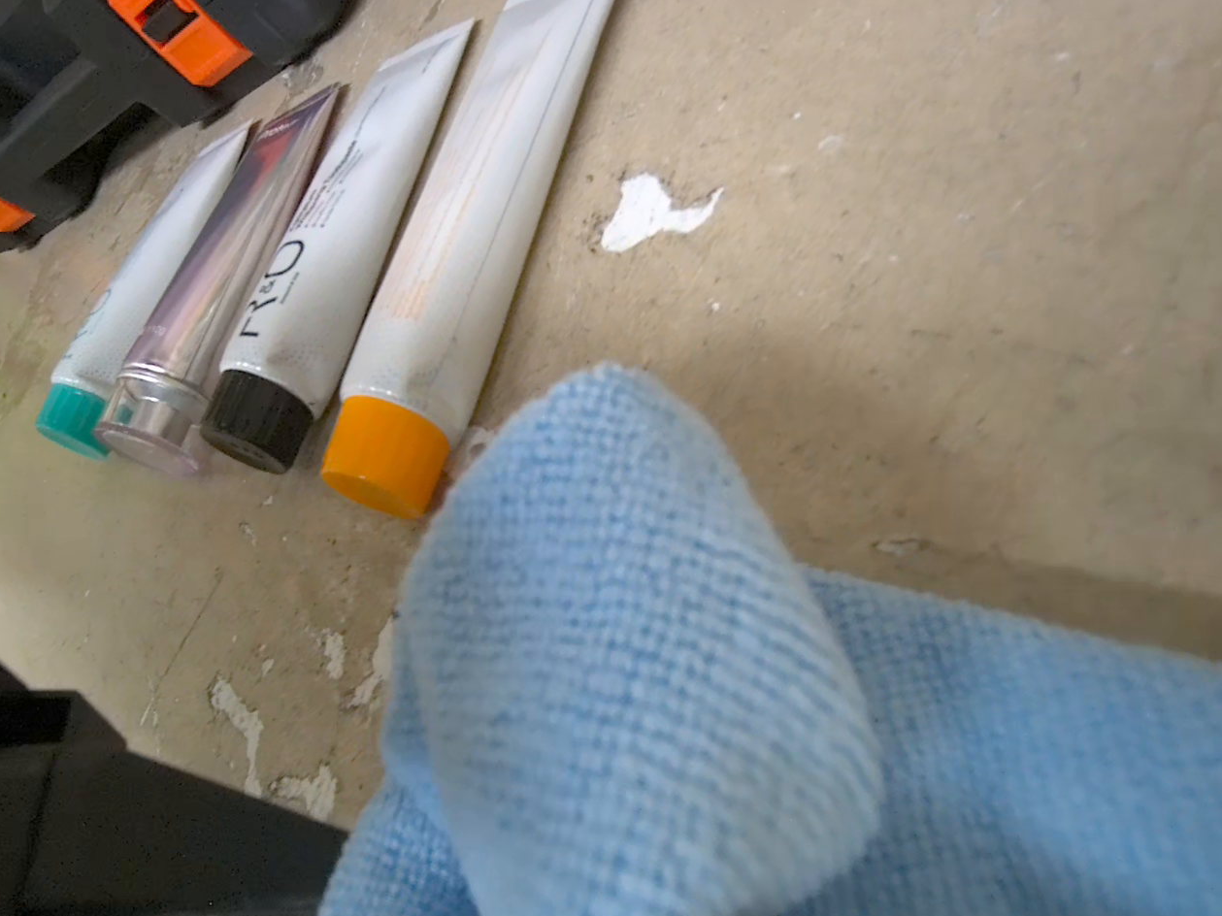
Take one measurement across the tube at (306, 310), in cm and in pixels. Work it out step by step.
Real size ≈ 16.1 cm
Edge pixels: (239, 459), (431, 38)
Apparent size = √((431 − 239)² + (459 − 38)²) = 463 px
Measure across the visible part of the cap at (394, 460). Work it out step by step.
Real size ≈ 2.7 cm
Edge pixels: (332, 436), (438, 477)
Apparent size = √((438 − 332)² + (477 − 436)²) = 114 px
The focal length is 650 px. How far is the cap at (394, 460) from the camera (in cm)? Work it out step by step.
Depth = focal length × real size ÷ apparent size = 650 × 2.7 ÷ 114 = 15.4 cm
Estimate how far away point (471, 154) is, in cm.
17.9
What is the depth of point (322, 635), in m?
0.188
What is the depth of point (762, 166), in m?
0.150
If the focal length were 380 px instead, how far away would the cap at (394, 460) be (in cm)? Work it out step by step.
Depth = focal length × real size ÷ apparent size = 380 × 2.7 ÷ 114 = 9.0 cm
